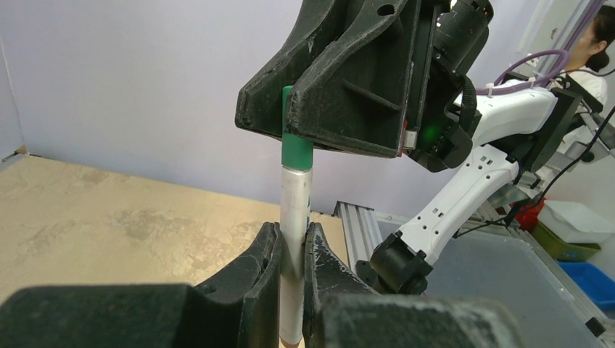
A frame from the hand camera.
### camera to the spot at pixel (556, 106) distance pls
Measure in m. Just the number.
0.393

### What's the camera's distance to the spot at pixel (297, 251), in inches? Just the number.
5.0

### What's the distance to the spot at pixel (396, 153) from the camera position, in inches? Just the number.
6.0

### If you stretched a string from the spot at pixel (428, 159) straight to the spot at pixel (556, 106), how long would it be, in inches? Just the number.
9.7

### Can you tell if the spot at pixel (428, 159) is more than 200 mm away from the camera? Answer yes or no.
Yes.

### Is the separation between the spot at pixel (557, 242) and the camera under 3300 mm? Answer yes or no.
Yes.

